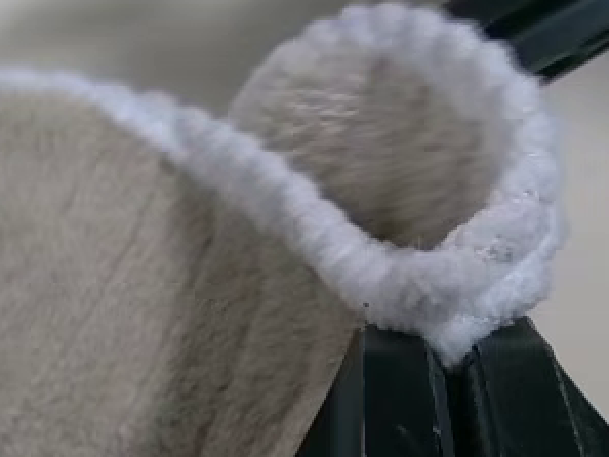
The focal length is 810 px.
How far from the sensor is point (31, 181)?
0.393ft

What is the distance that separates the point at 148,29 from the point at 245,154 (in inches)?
4.64

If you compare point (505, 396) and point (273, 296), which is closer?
point (505, 396)

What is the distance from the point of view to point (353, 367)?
73mm

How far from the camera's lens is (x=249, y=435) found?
9.8cm

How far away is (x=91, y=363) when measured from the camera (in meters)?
0.106

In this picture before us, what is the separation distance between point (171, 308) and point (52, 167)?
0.030m

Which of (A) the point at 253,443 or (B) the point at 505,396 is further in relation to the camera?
(A) the point at 253,443

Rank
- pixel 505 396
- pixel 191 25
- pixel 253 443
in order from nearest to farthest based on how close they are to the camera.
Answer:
pixel 505 396 < pixel 253 443 < pixel 191 25

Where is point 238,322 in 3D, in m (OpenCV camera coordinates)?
(-0.008, 0.012, 0.106)

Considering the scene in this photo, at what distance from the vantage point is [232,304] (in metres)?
0.107

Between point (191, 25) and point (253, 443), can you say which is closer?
point (253, 443)

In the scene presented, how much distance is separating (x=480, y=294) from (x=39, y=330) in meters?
0.060

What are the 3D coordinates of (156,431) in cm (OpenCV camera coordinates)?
(-1.8, 2.5, 10.0)

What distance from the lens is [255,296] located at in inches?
4.19

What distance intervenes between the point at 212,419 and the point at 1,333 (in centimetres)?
3.0

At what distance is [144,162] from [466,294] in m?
0.061

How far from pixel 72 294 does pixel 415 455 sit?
62 mm

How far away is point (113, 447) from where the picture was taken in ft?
0.326

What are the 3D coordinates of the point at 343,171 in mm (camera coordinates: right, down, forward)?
(5, -8, 109)

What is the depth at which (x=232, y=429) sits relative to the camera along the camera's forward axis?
99 mm

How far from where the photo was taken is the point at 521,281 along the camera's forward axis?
3.10 inches

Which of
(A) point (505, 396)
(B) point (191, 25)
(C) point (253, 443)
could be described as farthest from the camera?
(B) point (191, 25)
